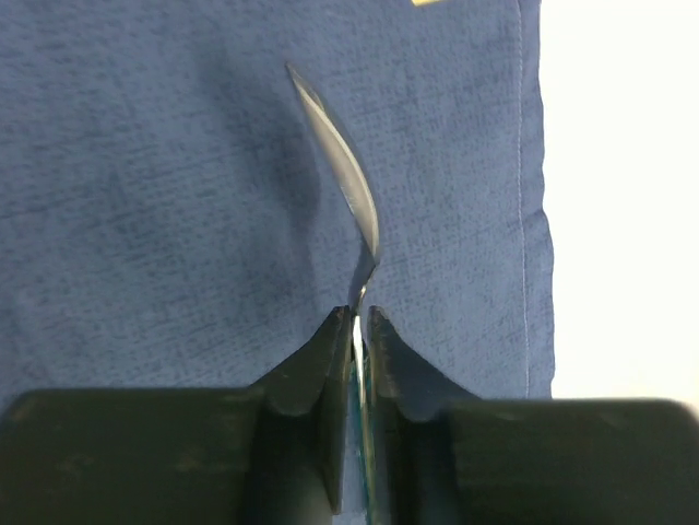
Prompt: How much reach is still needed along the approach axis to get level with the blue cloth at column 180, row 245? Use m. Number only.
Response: 0.013

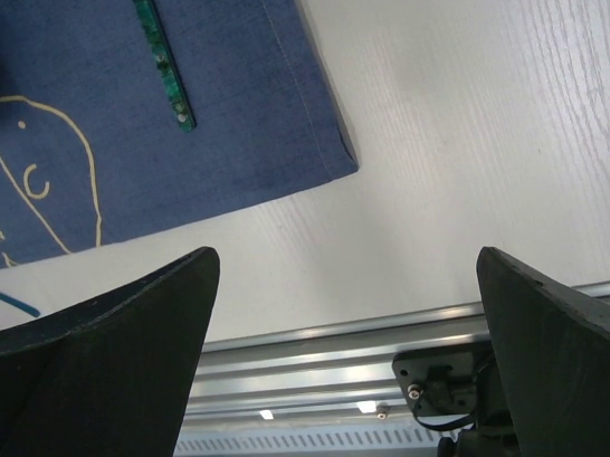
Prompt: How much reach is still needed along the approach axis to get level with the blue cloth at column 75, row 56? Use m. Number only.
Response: 0.220

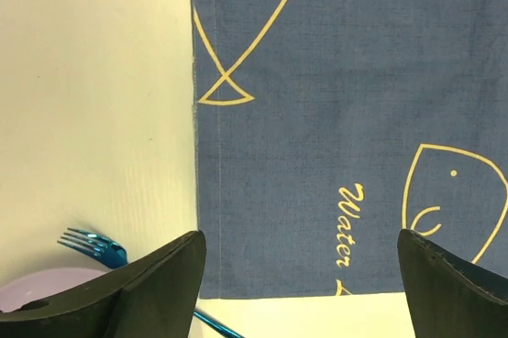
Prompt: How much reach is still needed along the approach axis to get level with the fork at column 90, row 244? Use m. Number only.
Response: 0.095

